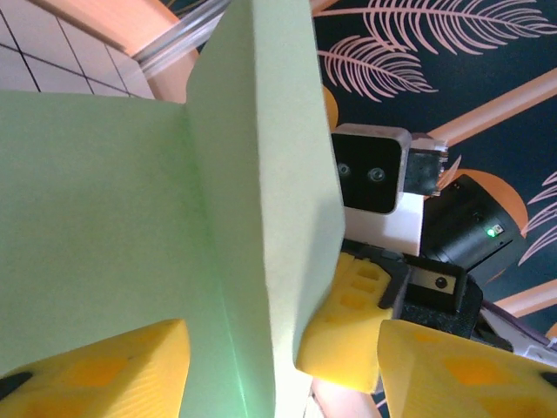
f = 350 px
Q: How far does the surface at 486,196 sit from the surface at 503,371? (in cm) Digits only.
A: 19.3
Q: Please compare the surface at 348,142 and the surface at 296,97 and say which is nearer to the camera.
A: surface at 296,97
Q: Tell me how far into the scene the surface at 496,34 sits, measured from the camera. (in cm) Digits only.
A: 60.5
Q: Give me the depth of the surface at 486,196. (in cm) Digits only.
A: 22.8
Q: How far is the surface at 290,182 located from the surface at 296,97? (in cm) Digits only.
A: 2.4
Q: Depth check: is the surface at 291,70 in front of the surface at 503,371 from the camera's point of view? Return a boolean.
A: False
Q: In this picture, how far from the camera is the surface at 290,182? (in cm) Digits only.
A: 10.2
